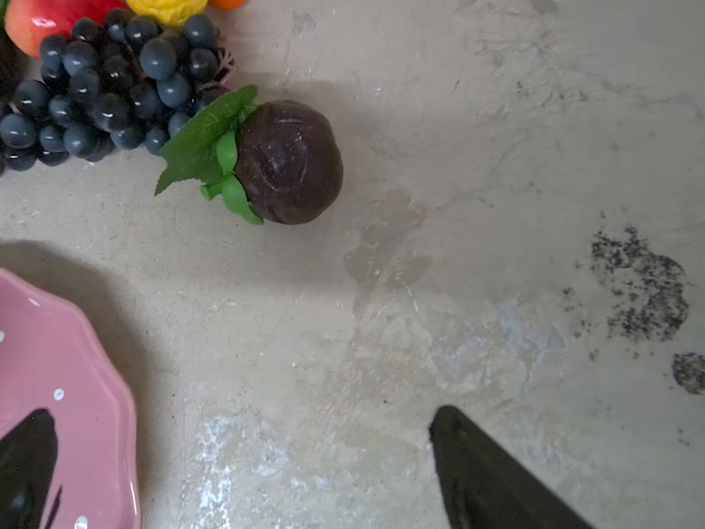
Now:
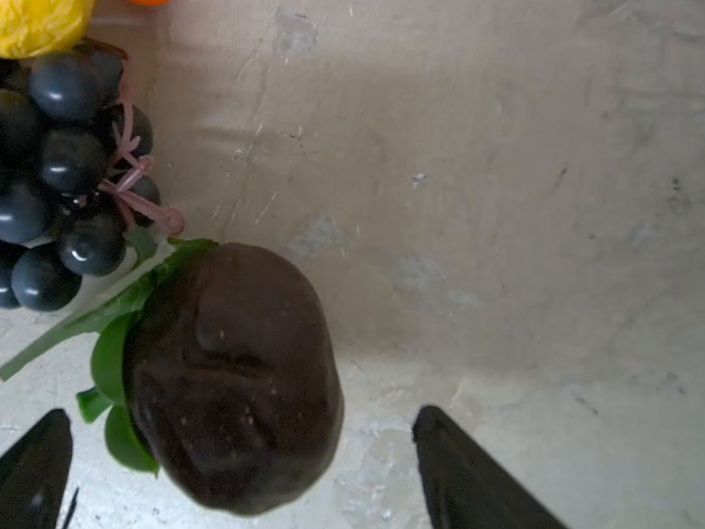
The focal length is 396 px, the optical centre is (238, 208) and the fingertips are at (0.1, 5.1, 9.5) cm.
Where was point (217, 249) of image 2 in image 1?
[274, 102]
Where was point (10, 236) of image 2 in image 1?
[171, 102]
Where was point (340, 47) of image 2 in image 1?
[329, 29]
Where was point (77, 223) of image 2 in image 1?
[204, 94]
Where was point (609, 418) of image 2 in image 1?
[499, 209]
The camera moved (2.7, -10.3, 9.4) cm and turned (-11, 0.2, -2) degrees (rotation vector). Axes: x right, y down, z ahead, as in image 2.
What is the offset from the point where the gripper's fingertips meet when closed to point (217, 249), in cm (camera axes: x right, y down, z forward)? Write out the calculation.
Same point in image 1: (274, 102)
Lens distortion: small, but non-square pixels can throw off triangulation
Depth by eye: about 10.4 cm
Right of the camera = (x - centre x) * depth / focal length = (217 - 238) * 10.4 / 396 = -0.6 cm
Down from the camera = (y - centre y) * depth / focal length = (249 - 208) * 10.4 / 396 = 1.1 cm
Offset = (right, down, depth) - fingertips = (-0.6, 1.1, 10.4) - (0.1, 5.1, 9.5) = (-0.7, -4.0, 0.9) cm
Would closing now pinch that exact spot? no
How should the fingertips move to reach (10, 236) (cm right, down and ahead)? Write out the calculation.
Same point in image 1: (171, 102)
Lens distortion: small, but non-square pixels can throw off triangulation
Depth by eye: about 10.3 cm
Right of the camera = (x - centre x) * depth / focal length = (10 - 238) * 10.3 / 396 = -5.9 cm
Down from the camera = (y - centre y) * depth / focal length = (236 - 208) * 10.3 / 396 = 0.7 cm
Offset = (right, down, depth) - fingertips = (-5.9, 0.7, 10.3) - (0.1, 5.1, 9.5) = (-6.0, -4.4, 0.8) cm
Would closing now pinch that exact spot? no
